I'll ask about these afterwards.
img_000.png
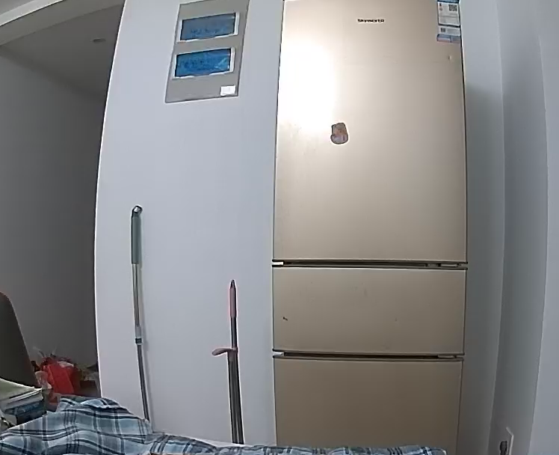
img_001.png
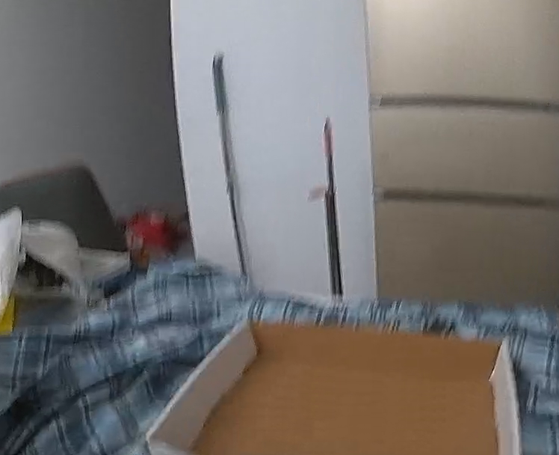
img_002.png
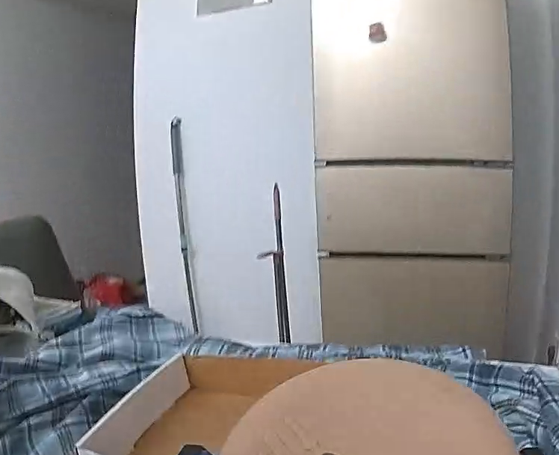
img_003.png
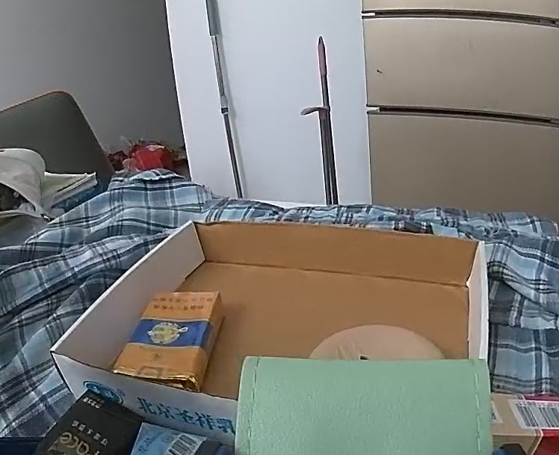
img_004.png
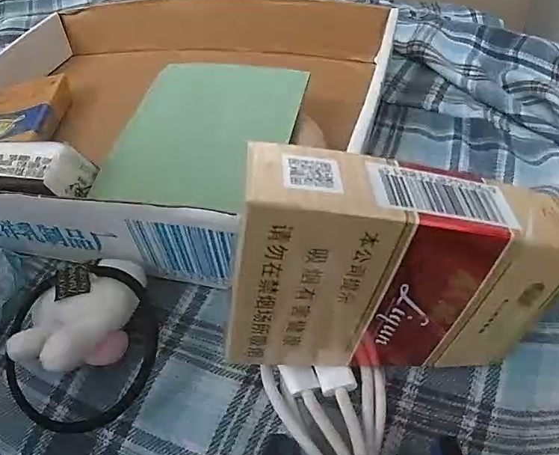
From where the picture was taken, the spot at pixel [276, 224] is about 0.3 ft away.
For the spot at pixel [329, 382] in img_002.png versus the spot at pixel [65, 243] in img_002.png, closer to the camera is the spot at pixel [329, 382] in img_002.png.
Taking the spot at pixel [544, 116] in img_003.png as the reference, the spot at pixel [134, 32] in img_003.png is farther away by 7.4 ft.
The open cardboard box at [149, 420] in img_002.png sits 1.2 ft from the camera.
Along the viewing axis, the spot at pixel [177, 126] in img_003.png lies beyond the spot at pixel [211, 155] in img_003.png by 5.9 ft.
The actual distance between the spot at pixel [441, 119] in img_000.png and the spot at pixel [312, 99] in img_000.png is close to 1.2 ft.
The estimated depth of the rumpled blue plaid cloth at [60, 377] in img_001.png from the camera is 1.3 ft.
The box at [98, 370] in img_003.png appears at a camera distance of 0.8 ft.
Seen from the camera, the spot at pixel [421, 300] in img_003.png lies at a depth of 1.0 ft.
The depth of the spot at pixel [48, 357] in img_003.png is 1.0 ft.
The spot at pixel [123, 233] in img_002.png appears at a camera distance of 12.2 ft.
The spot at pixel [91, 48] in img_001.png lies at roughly 9.6 ft from the camera.
